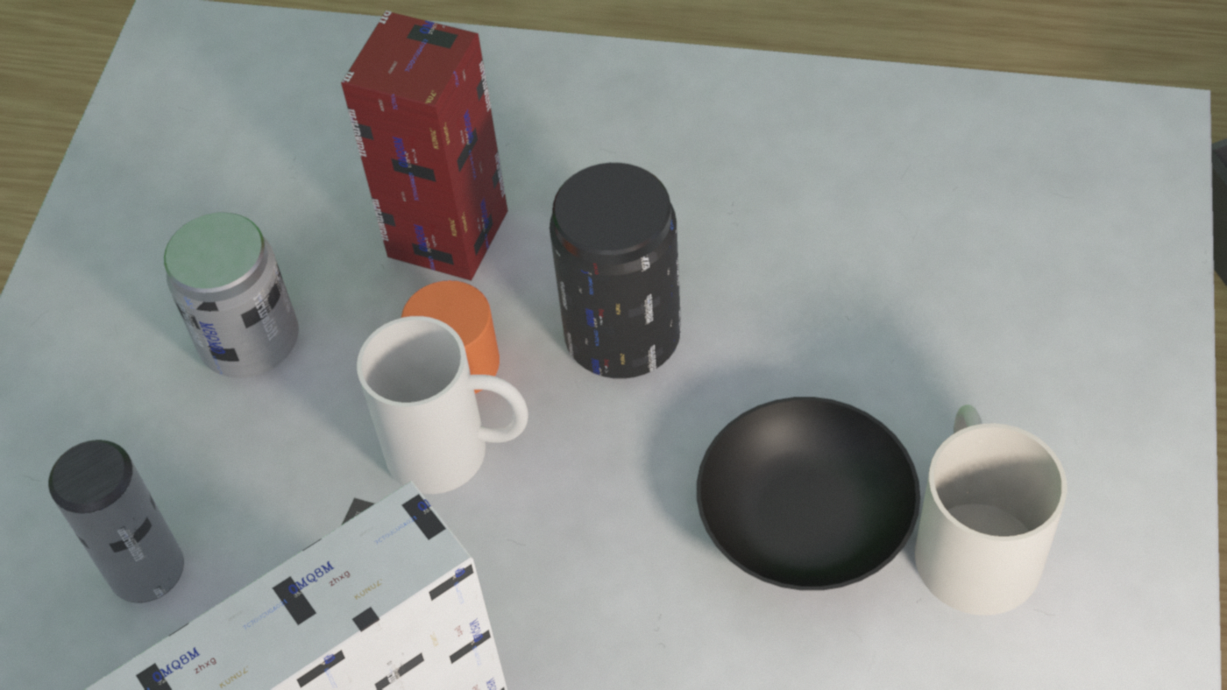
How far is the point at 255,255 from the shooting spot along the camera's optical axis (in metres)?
1.216

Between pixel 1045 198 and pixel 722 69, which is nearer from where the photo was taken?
pixel 1045 198

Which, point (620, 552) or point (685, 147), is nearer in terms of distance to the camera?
point (620, 552)

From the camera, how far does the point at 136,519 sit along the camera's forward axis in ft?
3.657

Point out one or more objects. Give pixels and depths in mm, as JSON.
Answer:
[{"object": "bowl", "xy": [808, 493], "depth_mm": 1205}, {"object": "can", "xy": [117, 520], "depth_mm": 1100}]

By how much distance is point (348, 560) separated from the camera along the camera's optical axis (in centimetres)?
84.2

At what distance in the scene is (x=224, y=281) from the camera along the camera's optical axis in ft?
3.950

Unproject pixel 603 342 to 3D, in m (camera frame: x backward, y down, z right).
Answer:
(-1.230, -0.002, -0.007)

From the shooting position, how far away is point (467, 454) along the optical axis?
1207 millimetres

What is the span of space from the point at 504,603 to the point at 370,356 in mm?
189

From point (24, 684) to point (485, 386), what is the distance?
0.365 meters

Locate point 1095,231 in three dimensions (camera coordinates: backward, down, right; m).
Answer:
(-1.324, -0.086, 0.366)

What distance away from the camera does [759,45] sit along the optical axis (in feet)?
7.851

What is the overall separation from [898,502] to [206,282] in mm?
497

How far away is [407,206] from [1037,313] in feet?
1.539

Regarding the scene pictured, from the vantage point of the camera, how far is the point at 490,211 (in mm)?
1327

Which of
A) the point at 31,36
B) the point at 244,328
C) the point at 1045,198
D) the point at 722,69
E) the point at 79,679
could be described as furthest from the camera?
the point at 31,36

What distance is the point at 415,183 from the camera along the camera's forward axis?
1250 mm
